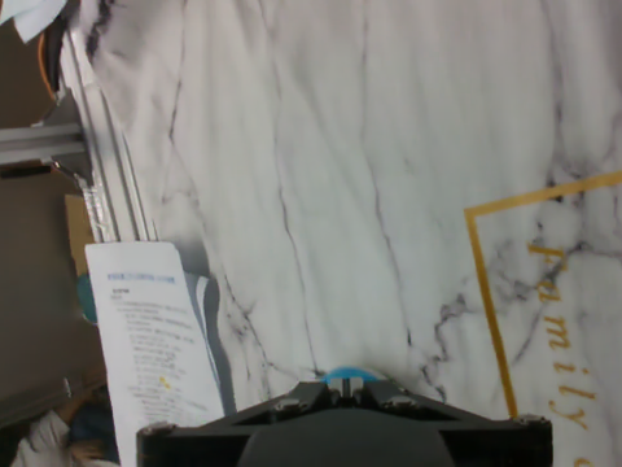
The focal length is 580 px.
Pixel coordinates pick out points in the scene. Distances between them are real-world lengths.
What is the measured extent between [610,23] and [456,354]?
0.605 ft

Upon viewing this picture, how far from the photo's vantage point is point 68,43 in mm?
576

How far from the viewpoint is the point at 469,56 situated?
0.280 meters

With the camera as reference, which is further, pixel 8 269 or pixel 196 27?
pixel 8 269

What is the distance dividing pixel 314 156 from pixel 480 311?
0.467 feet

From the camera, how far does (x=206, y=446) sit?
4.45 inches

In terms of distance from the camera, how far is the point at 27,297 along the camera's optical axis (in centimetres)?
176.1

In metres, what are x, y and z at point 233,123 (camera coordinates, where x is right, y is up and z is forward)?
(-0.055, 0.079, 0.424)

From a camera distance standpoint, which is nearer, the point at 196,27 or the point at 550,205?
the point at 550,205

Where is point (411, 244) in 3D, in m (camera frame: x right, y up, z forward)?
(0.057, -0.006, 0.331)

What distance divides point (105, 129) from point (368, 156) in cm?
32.3

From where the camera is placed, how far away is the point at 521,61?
26.1 cm

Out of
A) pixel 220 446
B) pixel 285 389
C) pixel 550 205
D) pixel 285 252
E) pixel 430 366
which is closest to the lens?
pixel 220 446

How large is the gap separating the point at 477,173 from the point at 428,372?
0.412 feet

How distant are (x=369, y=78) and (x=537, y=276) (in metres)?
0.141

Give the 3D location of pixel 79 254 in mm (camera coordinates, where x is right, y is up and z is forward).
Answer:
(-662, -61, 1746)

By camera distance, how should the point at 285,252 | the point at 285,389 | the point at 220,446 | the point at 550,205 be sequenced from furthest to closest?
the point at 285,389 → the point at 285,252 → the point at 550,205 → the point at 220,446

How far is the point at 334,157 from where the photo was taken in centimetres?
35.9

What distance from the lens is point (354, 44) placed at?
0.329m

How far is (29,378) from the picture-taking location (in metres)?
1.816

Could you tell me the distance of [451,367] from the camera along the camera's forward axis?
1.081 feet

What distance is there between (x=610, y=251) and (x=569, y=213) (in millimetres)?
24

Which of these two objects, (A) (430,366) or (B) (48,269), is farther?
(B) (48,269)
